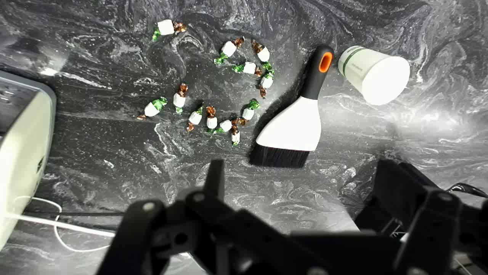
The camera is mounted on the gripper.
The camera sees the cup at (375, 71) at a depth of 46.1 cm.
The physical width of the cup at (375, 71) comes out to 8.4 cm.
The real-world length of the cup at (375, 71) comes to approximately 12.3 cm.
